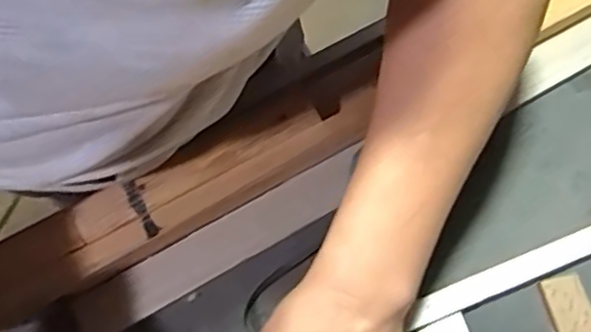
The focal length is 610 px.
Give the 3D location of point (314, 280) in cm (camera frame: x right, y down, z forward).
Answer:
(1.3, 6.6, 36.0)

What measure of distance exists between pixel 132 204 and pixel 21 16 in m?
0.265

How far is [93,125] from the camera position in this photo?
0.311 m

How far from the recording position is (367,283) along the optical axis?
0.343 metres

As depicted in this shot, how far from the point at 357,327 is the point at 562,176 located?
0.224 metres

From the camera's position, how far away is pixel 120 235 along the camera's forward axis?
460 millimetres

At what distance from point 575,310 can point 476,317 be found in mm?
68

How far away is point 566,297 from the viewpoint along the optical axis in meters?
0.417

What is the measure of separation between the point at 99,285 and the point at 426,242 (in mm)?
262

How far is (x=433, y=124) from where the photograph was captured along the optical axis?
1.038ft

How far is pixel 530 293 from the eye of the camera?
42.8 cm

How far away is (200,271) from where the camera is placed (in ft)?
1.587

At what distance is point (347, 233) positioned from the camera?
1.146 ft

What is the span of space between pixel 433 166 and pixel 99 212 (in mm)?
256

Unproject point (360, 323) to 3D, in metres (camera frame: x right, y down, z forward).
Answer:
(0.038, 0.089, 0.348)

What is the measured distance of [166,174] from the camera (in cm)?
46.6

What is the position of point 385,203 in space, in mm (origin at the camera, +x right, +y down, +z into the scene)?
(50, 20, 333)

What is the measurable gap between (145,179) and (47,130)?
0.162 meters
